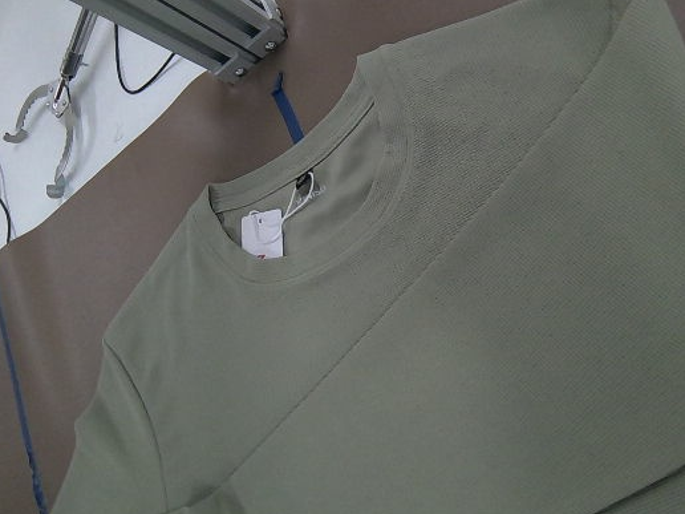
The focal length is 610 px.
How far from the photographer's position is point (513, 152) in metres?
0.376

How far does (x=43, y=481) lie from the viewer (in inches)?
22.99

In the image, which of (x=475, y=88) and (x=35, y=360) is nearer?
(x=475, y=88)

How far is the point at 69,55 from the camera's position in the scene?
0.763 m

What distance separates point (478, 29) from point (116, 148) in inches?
19.68

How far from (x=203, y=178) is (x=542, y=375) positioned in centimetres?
31.1

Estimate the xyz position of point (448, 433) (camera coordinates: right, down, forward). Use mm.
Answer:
(65, 109, 377)

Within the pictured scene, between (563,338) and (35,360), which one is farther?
(35,360)

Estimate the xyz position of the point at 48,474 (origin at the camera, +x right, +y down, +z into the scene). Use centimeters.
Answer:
(-27.6, 20.4, 58.1)

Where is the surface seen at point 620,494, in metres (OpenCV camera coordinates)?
(0.147, 0.126, 0.323)

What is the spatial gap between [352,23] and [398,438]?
0.294 m

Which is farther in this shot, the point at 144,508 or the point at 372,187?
the point at 144,508

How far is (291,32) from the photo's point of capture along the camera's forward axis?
1.546 ft

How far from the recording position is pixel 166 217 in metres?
0.531

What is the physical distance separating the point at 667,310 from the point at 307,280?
0.766 feet

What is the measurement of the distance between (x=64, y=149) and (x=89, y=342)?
312 millimetres

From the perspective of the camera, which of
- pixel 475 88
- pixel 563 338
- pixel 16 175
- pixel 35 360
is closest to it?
pixel 563 338

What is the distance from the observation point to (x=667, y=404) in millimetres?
314

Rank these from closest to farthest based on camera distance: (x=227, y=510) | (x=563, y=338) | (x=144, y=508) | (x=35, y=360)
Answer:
(x=563, y=338), (x=227, y=510), (x=144, y=508), (x=35, y=360)

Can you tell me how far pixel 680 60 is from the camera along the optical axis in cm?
32.6

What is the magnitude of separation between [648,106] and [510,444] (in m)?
0.205

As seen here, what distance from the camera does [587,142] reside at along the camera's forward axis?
351 millimetres

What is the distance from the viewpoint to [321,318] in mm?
436
